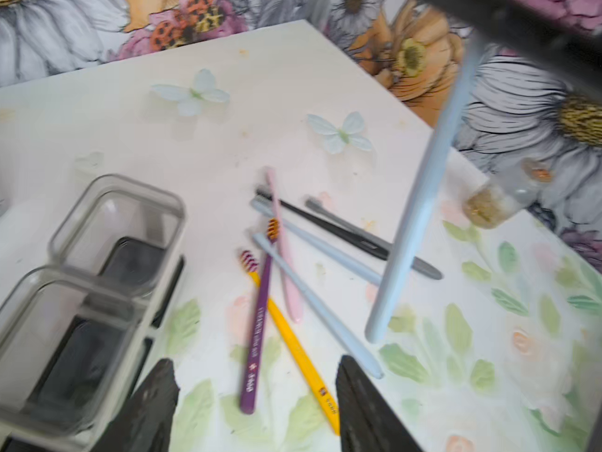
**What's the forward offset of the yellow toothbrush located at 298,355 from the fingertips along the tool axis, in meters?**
0.145 meters.

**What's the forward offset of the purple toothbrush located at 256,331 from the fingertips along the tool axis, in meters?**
0.154 meters.

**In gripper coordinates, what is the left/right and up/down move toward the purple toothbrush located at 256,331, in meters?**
Left 0.002 meters / down 0.154 meters.

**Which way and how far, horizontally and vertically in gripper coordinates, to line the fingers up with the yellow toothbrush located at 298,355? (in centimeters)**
Right 3.9 centimeters / down 17.4 centimeters.

